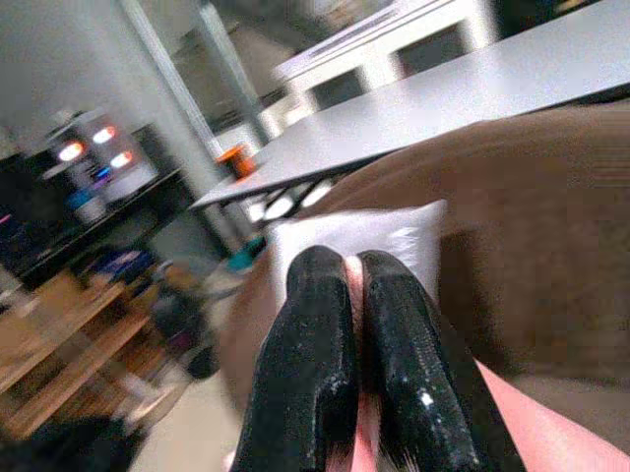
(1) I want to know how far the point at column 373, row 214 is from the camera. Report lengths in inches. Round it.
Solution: 22 in
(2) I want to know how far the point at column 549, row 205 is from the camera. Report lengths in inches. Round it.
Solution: 21 in
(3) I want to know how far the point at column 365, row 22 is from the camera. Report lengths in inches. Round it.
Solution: 51 in
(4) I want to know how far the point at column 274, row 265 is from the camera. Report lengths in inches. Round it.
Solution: 27 in
